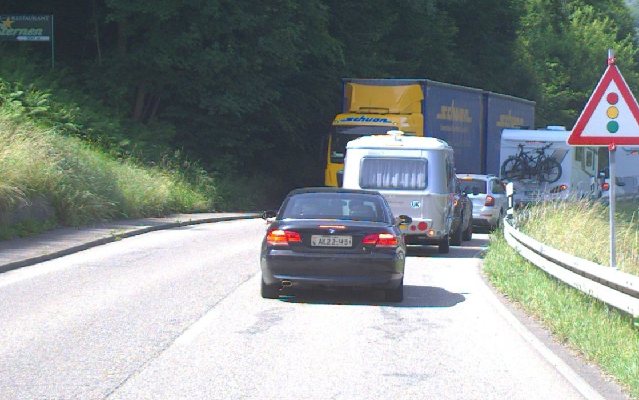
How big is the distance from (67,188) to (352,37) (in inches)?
958

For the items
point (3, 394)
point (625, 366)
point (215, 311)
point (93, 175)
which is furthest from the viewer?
point (93, 175)

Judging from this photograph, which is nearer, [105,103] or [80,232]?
[80,232]

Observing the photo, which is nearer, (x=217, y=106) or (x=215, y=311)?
(x=215, y=311)

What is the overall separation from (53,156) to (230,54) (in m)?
17.8

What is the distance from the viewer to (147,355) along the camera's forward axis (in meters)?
16.4

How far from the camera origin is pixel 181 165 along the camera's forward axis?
53.5m

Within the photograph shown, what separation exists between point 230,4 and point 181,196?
6642 mm

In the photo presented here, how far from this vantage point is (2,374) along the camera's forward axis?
14861 millimetres

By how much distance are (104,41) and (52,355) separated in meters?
47.5

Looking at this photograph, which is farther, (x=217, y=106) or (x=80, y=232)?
(x=217, y=106)

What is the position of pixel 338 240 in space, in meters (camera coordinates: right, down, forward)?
(0.23, 0.47, 22.99)

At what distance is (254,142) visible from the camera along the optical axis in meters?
57.2

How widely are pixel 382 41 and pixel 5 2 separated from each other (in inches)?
515

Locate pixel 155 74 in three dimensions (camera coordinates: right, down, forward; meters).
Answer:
(-4.73, -3.60, 56.49)

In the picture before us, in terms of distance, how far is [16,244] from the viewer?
1347 inches

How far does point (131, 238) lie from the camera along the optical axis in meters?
39.3

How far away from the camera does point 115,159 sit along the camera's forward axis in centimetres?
4982

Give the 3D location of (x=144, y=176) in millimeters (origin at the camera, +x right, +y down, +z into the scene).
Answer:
(-4381, -569, 49166)

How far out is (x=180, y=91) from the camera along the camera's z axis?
2253 inches

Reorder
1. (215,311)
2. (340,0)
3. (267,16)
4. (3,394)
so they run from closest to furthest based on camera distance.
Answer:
(3,394) → (215,311) → (267,16) → (340,0)

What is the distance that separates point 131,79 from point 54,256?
84.1 feet

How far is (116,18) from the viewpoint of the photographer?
56788 millimetres
